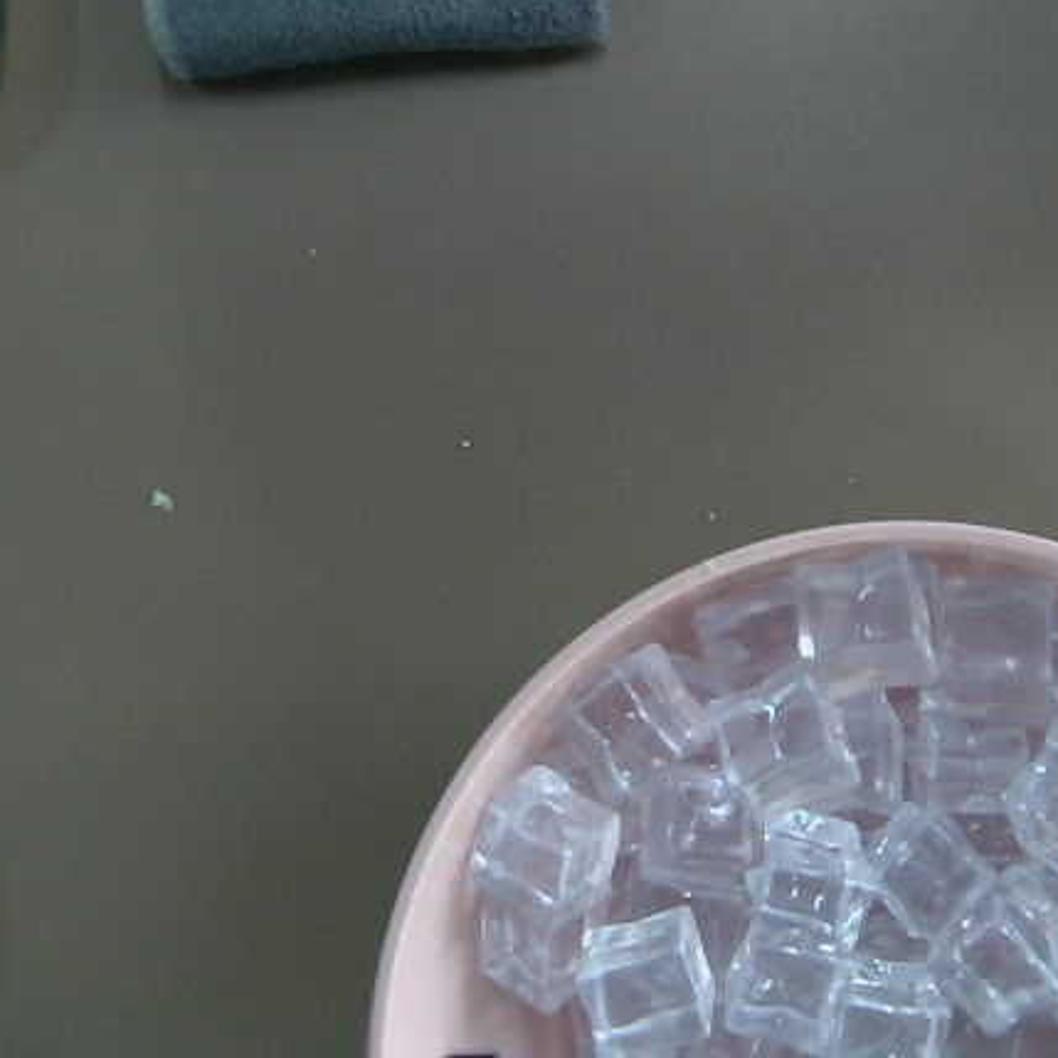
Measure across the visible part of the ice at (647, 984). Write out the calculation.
True size ≈ 2.9 cm
Edges: (579, 1001), (709, 970)
Size in pixels = √((709 - 579)² + (1001 - 970)²) = 134 px
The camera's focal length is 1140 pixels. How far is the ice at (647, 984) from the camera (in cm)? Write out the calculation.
Depth = focal length × true size / size in pixels = 1140 × 2.9 / 134 = 24.7 cm
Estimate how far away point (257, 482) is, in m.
0.315
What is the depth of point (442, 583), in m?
0.313
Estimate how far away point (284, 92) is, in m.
0.322
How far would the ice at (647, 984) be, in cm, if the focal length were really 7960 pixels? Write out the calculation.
Depth = focal length × true size / size in pixels = 7960 × 2.9 / 134 = 172.3 cm
